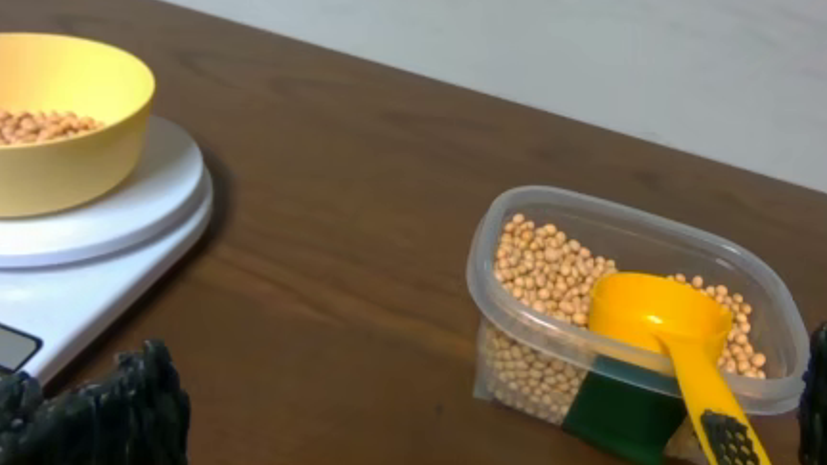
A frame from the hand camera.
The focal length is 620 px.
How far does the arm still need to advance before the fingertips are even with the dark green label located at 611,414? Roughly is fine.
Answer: I'd say 14 centimetres.
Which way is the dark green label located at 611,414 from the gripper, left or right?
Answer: I'm going with right.
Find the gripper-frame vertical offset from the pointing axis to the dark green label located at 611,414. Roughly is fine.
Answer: Move 14 centimetres down.
